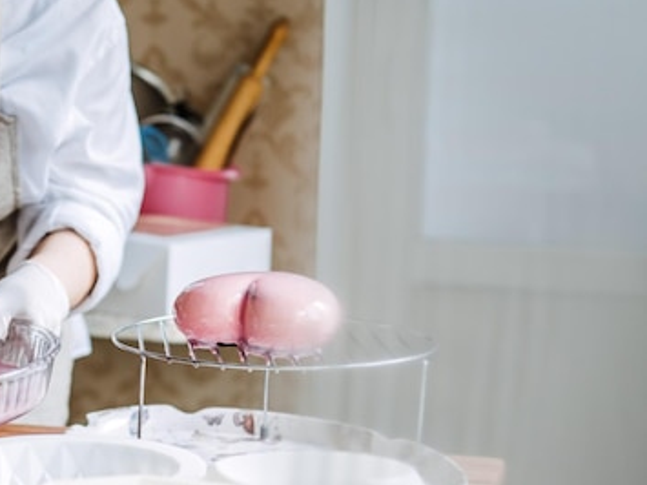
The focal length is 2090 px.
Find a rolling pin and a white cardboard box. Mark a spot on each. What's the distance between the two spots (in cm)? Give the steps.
Rolling pin: at (241, 103), depth ≈ 252.3 cm
White cardboard box: at (175, 270), depth ≈ 234.7 cm
Difference in the image plane ≈ 22.3 cm
Depth difference = 252.3 − 234.7 = 17.6 cm
Total distance = √(difference in the image plane² + depth difference²) = √(22.3² + 17.6²) = 28.4 cm
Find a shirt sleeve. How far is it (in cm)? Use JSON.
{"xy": [92, 152], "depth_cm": 191.4}
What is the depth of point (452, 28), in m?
1.12
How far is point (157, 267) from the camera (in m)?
2.35
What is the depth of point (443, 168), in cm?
113.8
